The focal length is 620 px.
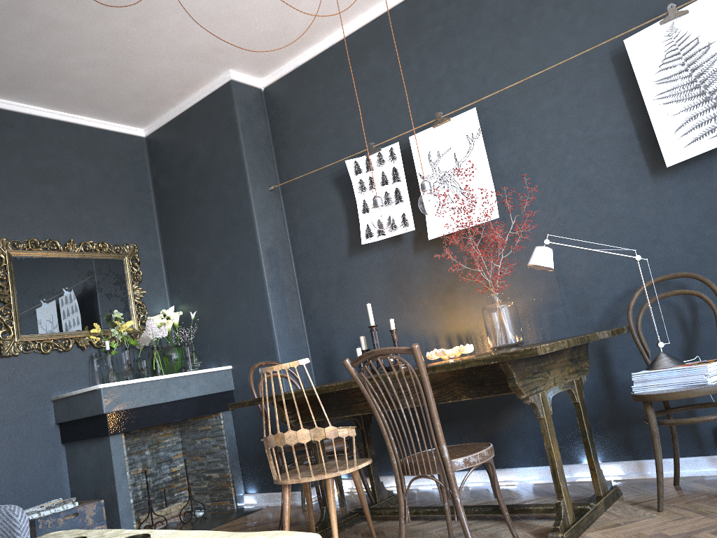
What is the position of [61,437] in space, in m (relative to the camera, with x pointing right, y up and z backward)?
(-1.90, -1.02, -3.98)

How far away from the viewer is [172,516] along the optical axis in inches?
160

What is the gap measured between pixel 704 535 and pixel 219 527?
8.79ft

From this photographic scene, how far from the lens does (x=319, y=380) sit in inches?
170

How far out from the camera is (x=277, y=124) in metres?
4.55

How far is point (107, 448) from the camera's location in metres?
3.69

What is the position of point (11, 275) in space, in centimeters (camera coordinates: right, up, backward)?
(-222, 2, -397)

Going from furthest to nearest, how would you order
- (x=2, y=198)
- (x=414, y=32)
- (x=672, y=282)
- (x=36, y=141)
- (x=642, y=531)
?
(x=36, y=141)
(x=2, y=198)
(x=414, y=32)
(x=672, y=282)
(x=642, y=531)

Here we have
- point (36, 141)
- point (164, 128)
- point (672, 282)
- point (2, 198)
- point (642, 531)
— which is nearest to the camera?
point (642, 531)

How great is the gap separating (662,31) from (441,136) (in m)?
1.22

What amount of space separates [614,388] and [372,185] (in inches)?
71.8

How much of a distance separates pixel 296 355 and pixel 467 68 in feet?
7.03

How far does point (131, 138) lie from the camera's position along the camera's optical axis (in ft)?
16.3

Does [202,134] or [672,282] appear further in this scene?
[202,134]

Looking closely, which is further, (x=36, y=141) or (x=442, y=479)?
(x=36, y=141)

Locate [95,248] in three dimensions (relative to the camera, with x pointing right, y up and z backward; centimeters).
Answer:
(-189, 22, -446)

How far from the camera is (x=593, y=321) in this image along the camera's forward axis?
3158 millimetres

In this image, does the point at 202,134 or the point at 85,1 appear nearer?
the point at 85,1

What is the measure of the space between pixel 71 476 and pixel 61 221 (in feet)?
5.66

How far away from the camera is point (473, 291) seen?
3573 millimetres

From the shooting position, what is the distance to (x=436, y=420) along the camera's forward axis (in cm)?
209

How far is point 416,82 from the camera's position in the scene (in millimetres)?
3814

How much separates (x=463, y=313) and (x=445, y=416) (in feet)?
2.06
